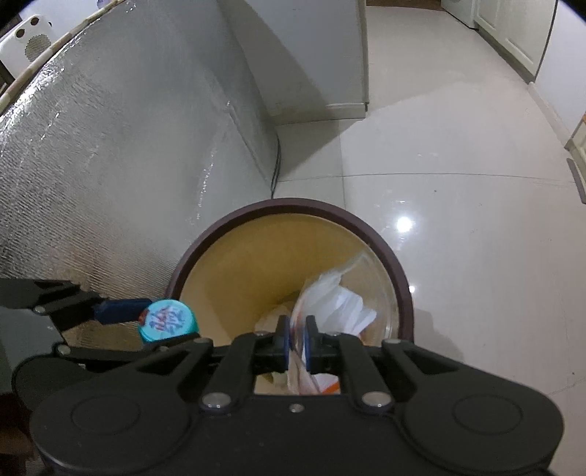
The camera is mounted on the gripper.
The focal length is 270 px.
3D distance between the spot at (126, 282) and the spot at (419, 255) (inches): 29.6
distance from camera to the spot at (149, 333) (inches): 6.7
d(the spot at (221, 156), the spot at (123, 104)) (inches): 12.1
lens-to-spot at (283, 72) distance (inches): 33.0
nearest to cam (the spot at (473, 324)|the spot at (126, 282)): spot at (126, 282)
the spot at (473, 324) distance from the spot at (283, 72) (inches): 41.5
